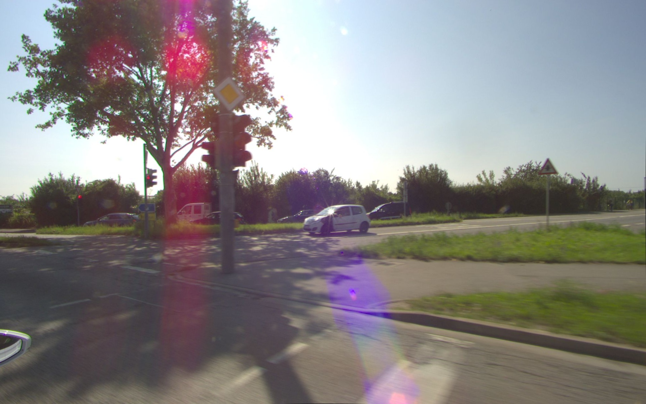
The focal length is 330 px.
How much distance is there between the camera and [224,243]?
7.67 m

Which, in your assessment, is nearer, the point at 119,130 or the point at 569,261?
the point at 569,261

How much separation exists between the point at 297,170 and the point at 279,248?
2749 cm

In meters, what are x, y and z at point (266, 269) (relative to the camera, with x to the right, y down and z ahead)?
(-1.39, 1.44, 8.11)

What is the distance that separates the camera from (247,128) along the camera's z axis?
762cm

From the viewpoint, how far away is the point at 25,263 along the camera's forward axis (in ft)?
29.0

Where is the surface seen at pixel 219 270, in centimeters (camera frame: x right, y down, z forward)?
(-251, 145, 799)

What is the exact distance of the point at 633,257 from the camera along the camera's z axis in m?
8.91

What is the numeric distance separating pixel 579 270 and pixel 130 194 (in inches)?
1504

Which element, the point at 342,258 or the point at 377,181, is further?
the point at 377,181

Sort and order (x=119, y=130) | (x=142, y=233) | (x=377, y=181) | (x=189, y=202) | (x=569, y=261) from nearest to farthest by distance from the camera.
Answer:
1. (x=569, y=261)
2. (x=142, y=233)
3. (x=119, y=130)
4. (x=189, y=202)
5. (x=377, y=181)

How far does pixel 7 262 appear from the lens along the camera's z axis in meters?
9.14

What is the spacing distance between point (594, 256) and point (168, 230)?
1659cm

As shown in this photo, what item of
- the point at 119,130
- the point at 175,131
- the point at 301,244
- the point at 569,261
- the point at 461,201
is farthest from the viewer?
the point at 461,201

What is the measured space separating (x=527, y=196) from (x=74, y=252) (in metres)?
47.1

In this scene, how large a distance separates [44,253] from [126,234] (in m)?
6.13

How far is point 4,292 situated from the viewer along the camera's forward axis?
5951 millimetres

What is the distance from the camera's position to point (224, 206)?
766 centimetres

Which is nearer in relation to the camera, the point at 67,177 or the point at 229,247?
the point at 229,247

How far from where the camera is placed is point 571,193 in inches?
1694

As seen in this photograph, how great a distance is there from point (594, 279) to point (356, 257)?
5.51 meters

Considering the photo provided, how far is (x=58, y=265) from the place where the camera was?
8.73m

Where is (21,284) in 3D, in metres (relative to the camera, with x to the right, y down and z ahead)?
(-6.01, 1.46, 6.56)
